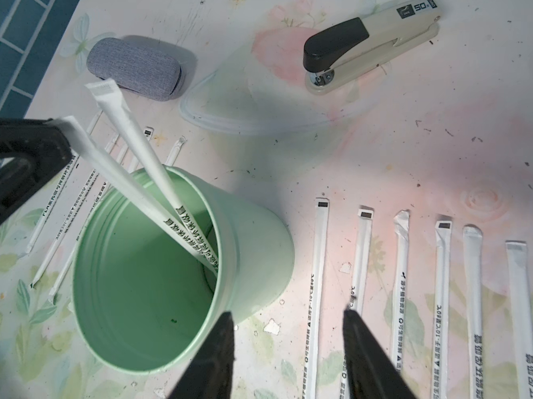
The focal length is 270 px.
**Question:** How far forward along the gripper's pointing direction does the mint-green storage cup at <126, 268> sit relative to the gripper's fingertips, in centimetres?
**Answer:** 8.5 centimetres.

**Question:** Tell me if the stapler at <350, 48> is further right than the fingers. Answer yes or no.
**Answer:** Yes.

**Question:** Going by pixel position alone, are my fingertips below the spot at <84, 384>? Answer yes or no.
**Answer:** No.

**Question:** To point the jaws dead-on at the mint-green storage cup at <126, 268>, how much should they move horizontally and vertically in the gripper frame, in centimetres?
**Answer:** Left by 11.6 centimetres, down by 6.3 centimetres.

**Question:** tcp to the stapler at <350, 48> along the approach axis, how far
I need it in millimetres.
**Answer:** 237 millimetres.

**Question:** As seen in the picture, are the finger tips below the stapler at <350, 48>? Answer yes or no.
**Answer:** Yes.

